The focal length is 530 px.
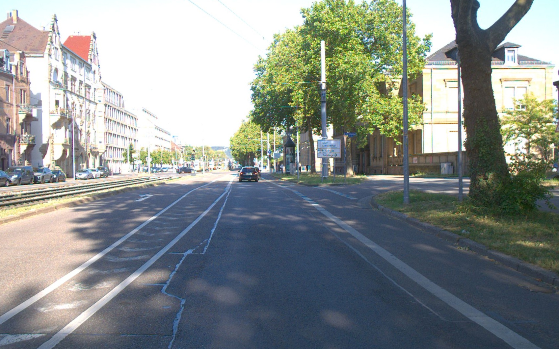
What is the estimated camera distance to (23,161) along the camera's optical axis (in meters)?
62.2

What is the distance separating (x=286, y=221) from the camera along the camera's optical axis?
14.4 meters

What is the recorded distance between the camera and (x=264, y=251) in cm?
951

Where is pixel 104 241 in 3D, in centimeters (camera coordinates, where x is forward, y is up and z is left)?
(1062, -127, 351)

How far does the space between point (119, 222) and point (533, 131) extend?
3838 centimetres

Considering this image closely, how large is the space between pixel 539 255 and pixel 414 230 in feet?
14.1

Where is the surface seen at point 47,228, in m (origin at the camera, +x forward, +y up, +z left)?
(12.45, -1.22, 5.45)

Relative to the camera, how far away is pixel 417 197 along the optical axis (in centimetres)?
1805

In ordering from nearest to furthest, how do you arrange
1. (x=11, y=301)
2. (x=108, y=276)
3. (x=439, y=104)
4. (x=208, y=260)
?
(x=11, y=301), (x=108, y=276), (x=208, y=260), (x=439, y=104)

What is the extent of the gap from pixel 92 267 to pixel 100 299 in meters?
1.89

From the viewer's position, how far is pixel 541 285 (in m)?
7.60

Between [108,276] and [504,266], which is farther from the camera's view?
[504,266]

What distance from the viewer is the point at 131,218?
1490cm

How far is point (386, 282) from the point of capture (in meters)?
7.39

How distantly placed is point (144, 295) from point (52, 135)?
72026mm

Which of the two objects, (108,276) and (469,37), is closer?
(108,276)

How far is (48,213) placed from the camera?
52.1ft

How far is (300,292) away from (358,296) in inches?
27.8

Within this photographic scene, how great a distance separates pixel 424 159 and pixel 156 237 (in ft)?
118

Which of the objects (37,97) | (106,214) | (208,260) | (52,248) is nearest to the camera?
(208,260)

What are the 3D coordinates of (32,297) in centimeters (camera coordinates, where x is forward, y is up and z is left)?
(612, -136, 285)

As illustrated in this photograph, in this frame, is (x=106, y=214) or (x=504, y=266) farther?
(x=106, y=214)

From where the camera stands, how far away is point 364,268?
8344 mm
